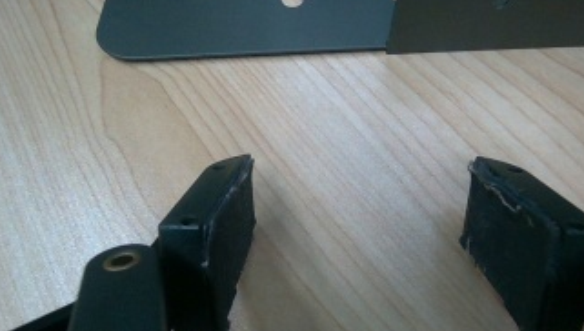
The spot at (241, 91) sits 13.0 cm from the camera.
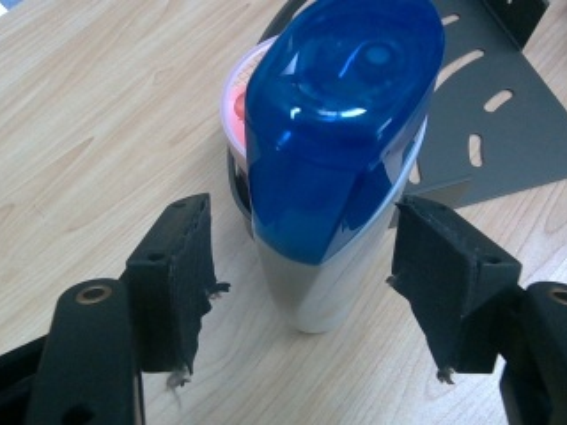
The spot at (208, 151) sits 26.9 cm from the camera.
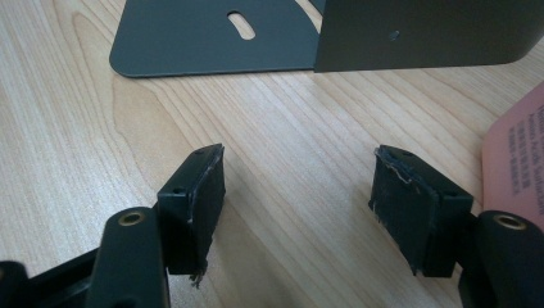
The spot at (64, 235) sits 10.0 cm from the camera.
